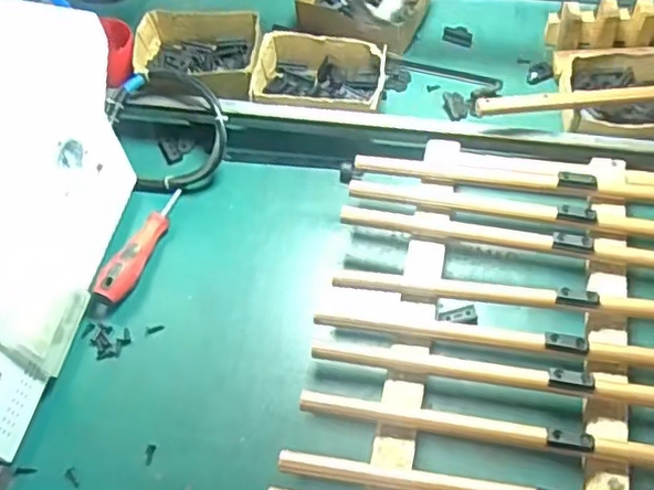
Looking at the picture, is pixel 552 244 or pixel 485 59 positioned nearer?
pixel 552 244

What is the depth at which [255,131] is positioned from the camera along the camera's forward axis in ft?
2.383

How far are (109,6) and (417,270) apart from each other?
0.567 metres

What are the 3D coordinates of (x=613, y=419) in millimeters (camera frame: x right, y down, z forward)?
(230, 141, 533)

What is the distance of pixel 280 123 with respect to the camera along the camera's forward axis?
2.377ft

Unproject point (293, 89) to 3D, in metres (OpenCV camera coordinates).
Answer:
(-0.038, -0.177, 0.777)

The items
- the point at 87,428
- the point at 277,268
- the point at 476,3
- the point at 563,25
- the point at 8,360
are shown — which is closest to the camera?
the point at 8,360

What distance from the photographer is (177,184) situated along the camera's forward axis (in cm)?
72.9

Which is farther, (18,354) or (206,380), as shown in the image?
(206,380)

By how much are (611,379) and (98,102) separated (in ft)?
1.675

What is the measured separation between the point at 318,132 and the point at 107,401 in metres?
0.337

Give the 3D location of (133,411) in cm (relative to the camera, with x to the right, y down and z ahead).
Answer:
(-17.4, 15.0, 62.0)

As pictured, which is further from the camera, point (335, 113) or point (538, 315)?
point (335, 113)

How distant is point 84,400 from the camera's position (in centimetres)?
62.8

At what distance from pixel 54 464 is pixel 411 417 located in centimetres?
31.0

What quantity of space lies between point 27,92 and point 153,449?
1.027 ft

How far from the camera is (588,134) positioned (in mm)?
686

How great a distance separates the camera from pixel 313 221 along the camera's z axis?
71.0cm

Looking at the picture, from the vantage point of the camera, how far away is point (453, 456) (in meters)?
0.559

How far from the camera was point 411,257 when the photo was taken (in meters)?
0.618

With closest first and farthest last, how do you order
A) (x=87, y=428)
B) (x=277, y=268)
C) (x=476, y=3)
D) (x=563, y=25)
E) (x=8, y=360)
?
(x=8, y=360), (x=87, y=428), (x=277, y=268), (x=563, y=25), (x=476, y=3)

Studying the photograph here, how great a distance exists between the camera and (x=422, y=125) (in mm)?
705

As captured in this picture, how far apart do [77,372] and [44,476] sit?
3.65 inches
